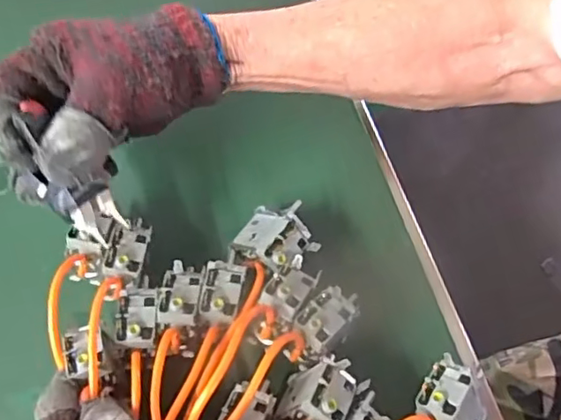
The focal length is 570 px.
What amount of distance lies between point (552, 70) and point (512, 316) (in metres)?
0.908

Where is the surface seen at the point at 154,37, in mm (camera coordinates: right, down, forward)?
(-73, -101, 331)

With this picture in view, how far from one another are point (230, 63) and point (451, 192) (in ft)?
3.051

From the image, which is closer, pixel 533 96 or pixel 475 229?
pixel 533 96

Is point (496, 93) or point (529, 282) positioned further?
point (529, 282)

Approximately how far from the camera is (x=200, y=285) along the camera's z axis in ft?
1.136

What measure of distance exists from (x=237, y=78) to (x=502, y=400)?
12.50 inches

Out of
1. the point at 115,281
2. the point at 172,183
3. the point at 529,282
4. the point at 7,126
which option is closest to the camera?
the point at 7,126

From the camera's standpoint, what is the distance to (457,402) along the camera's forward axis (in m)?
0.302

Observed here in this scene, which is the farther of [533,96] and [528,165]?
[528,165]

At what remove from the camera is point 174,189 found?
42.3 cm

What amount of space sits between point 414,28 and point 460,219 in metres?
0.908

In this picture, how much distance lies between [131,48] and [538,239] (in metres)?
1.068

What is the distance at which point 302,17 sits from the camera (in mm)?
362

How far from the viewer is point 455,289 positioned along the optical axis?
118.3 cm

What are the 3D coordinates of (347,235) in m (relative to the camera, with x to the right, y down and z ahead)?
(0.049, 0.018, 0.416)

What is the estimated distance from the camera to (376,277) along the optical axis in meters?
0.402

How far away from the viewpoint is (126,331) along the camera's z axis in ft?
1.088

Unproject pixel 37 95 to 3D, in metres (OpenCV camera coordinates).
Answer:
(-0.142, -0.067, 0.331)

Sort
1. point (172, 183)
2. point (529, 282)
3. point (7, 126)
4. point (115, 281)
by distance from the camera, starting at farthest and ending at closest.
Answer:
point (529, 282) > point (172, 183) > point (115, 281) > point (7, 126)

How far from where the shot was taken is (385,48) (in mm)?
359

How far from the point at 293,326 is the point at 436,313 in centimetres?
11.3

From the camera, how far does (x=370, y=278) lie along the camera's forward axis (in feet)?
1.321
